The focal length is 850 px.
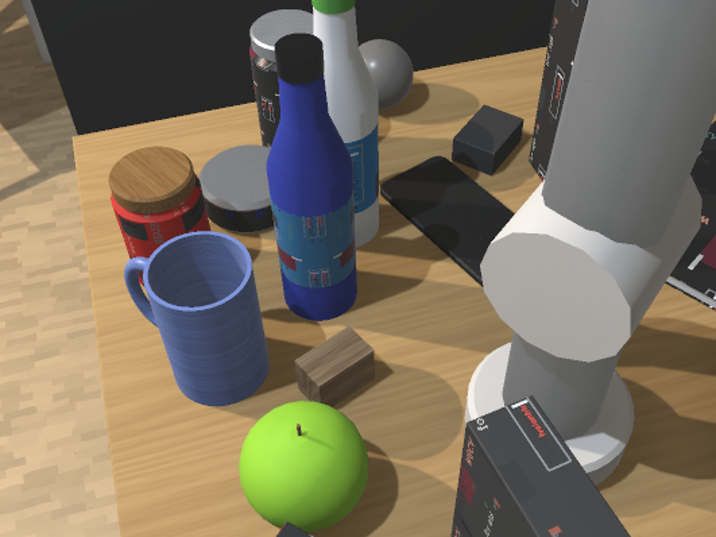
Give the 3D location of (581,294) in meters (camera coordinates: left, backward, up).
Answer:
(-0.113, -0.426, -0.013)

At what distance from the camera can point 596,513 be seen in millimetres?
355

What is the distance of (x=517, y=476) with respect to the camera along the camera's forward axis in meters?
0.368

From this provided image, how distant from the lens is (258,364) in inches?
24.35

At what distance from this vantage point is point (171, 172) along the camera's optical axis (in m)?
0.640

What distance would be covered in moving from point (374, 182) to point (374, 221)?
0.044m

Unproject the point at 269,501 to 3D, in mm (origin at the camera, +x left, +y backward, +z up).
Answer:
(54, -512, -142)

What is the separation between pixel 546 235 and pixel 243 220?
1.210ft

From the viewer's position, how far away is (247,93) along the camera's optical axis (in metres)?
1.019

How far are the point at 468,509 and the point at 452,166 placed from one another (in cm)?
42.0

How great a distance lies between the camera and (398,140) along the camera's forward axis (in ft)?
2.711

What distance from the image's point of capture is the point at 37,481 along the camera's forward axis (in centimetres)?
127.6

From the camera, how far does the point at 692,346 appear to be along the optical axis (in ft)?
2.135

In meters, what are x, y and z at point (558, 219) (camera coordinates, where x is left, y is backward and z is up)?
(-0.100, -0.421, 0.025)

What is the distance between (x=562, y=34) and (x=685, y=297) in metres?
0.234

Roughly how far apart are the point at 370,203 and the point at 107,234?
235mm

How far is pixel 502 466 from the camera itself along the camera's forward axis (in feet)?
1.219
